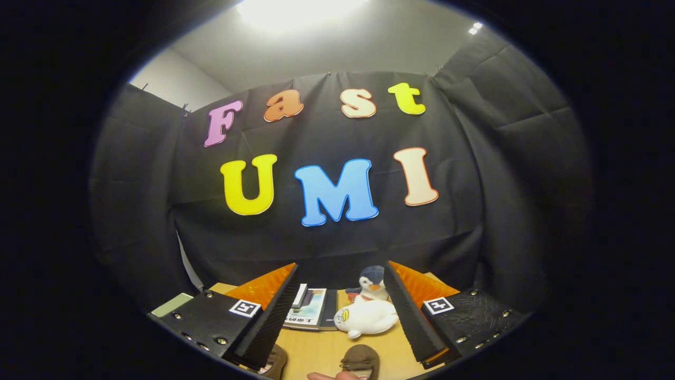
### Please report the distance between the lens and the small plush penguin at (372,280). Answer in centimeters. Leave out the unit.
45.9

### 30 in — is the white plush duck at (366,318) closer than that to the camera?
Yes

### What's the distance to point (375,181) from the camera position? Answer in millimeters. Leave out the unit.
772

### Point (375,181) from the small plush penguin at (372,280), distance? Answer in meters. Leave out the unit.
0.485

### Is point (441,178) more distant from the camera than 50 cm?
Yes

